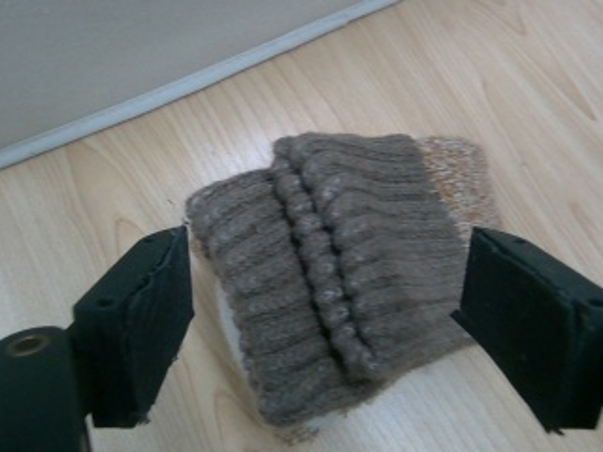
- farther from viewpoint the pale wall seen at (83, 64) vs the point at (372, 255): pale wall seen at (83, 64)
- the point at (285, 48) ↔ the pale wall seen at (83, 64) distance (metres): 0.11
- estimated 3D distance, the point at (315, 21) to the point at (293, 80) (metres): 0.04
